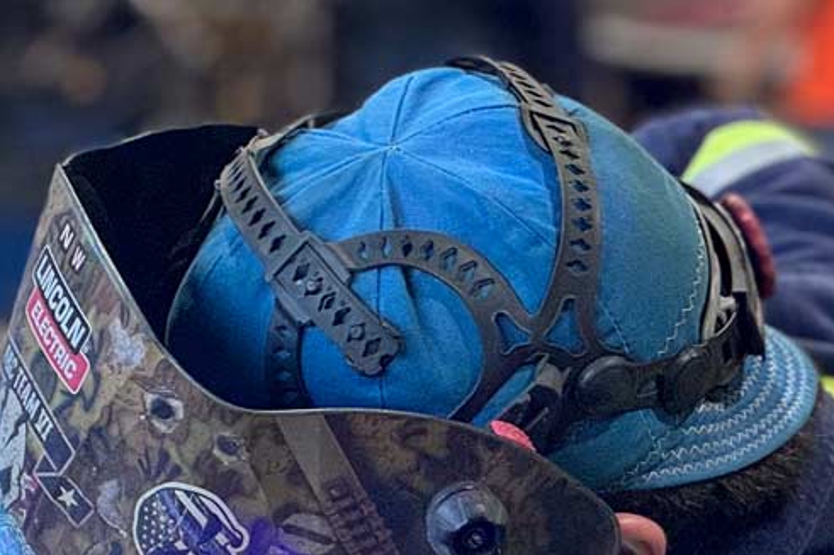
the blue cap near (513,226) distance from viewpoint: 145.5 cm
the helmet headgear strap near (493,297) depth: 144.1 cm
